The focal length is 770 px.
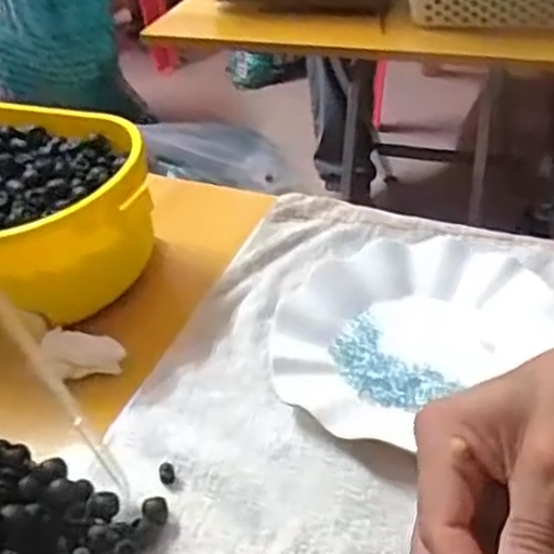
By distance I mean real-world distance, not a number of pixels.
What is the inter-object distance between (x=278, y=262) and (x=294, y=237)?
34mm

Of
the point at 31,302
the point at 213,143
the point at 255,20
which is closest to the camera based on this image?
the point at 31,302

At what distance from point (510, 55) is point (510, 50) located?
11 millimetres

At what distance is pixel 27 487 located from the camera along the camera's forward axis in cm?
41.9

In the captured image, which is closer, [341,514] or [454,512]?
[454,512]

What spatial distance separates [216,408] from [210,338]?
72 millimetres

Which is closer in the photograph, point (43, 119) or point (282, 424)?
point (282, 424)

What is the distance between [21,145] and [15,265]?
15.9 centimetres

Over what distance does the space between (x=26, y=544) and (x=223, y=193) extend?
0.366 m

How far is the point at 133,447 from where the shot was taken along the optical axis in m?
0.482

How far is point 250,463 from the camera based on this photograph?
1.507ft

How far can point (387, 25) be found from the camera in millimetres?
960

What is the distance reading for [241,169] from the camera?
155.1 centimetres

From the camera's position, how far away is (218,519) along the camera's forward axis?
435mm

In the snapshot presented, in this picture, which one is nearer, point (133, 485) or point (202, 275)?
point (133, 485)

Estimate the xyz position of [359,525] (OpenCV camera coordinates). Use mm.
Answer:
(46, 134, 416)

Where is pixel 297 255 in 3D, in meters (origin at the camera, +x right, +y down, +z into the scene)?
(0.017, -0.017, 0.600)

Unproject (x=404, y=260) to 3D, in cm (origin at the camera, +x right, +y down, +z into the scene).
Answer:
(9.8, -1.3, 57.7)

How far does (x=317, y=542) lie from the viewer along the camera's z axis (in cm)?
41.3

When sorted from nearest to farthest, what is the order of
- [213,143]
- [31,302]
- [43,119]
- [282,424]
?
[282,424], [31,302], [43,119], [213,143]

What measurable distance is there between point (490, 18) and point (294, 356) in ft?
2.010

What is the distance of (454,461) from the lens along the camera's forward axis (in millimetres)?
303

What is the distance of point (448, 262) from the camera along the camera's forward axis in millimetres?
565
